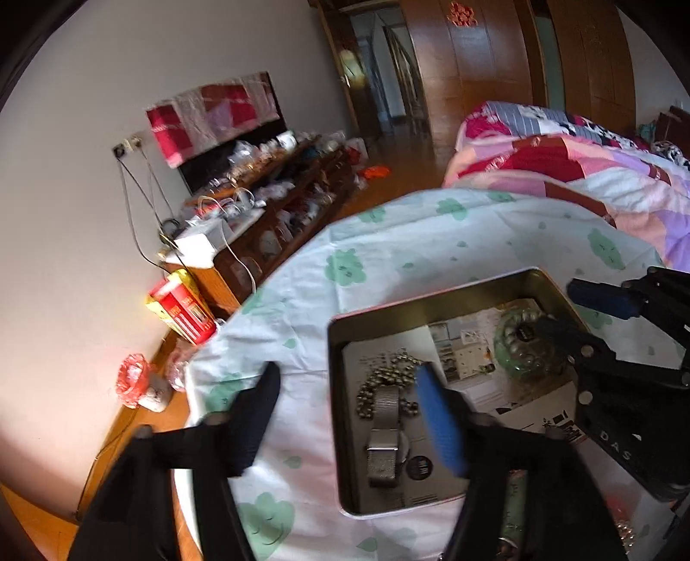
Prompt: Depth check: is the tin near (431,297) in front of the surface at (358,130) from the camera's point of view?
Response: Yes.

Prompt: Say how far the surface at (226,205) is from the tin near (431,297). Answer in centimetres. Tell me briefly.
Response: Close to 120.8 centimetres.

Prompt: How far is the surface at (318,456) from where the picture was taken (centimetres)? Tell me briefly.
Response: About 17.5 centimetres.

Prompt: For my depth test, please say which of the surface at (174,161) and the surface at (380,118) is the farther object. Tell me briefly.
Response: The surface at (380,118), I'd say.

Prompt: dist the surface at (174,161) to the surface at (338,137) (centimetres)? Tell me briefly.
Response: Approximately 113.9 centimetres.

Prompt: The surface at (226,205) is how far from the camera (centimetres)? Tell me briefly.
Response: The camera is 112.6 centimetres from the surface at (226,205).

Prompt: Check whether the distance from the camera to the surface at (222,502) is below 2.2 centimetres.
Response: No.

